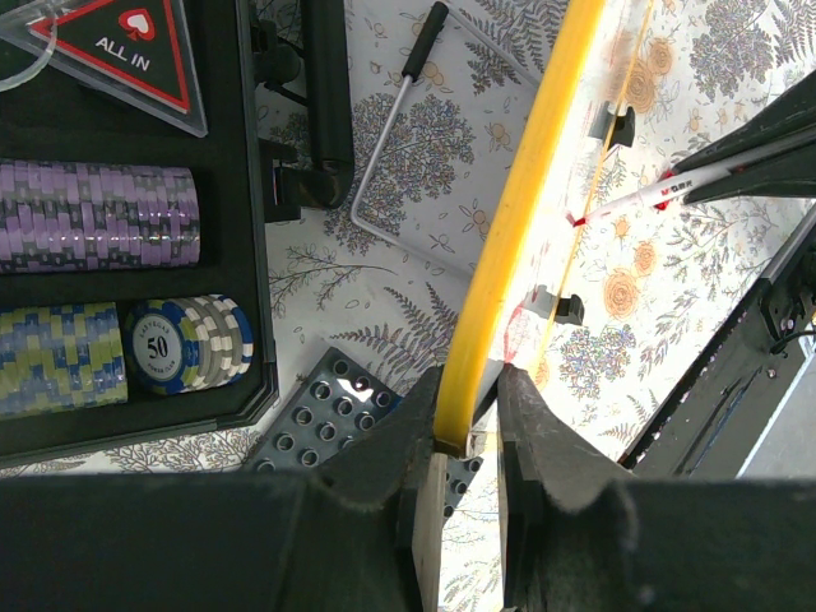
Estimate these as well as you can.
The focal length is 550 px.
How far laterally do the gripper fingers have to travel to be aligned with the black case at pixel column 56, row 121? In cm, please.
15.7 centimeters left
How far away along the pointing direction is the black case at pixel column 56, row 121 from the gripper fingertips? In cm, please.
10.1 centimeters
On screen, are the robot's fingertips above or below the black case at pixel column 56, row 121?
below
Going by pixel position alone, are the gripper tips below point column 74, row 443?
no
